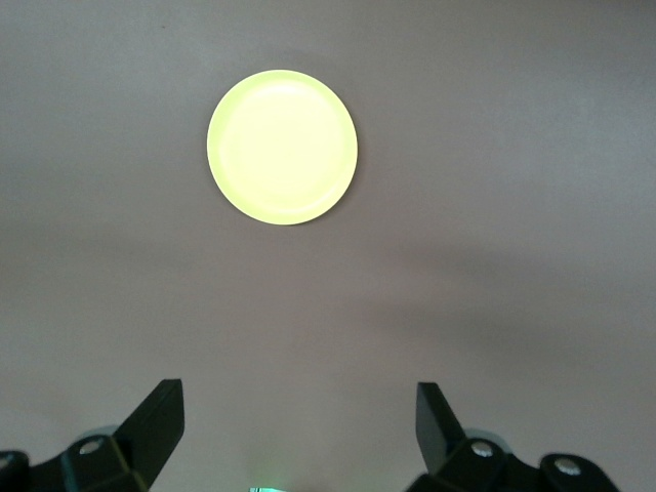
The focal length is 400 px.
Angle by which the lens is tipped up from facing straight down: 15°
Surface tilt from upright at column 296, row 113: 89°
